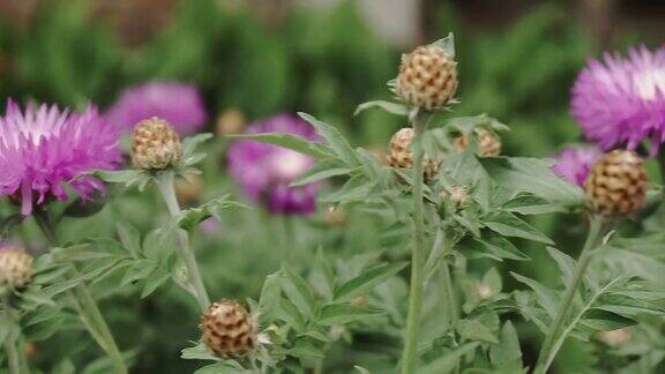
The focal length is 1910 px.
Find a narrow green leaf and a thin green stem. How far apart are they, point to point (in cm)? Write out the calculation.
Narrow green leaf: pixel (367, 281), depth ≈ 63.0 cm
Thin green stem: pixel (184, 241), depth ≈ 63.4 cm
Difference in the image plane ≈ 6.2 cm
Depth difference = 63.4 − 63.0 = 0.4 cm
Total distance = √(difference in the image plane² + depth difference²) = √(6.2² + 0.4²) = 6.2 cm
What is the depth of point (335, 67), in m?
1.545
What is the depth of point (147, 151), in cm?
63.7
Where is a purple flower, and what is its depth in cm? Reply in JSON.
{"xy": [275, 167], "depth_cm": 103.7}
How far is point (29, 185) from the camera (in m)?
0.641
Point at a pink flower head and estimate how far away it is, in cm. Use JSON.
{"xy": [161, 106], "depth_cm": 113.1}
